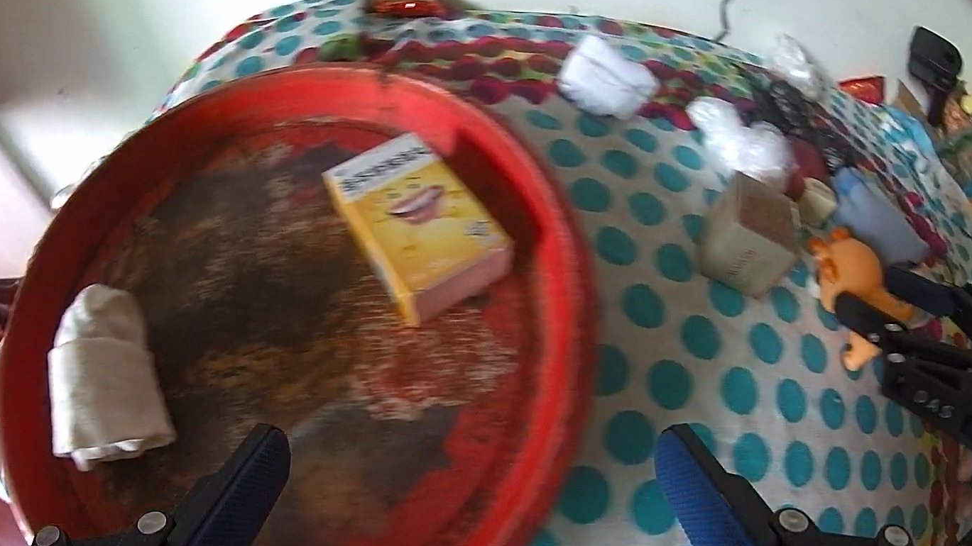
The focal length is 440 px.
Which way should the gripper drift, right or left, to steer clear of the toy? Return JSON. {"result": "left"}
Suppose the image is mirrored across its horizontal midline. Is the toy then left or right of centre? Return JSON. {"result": "right"}
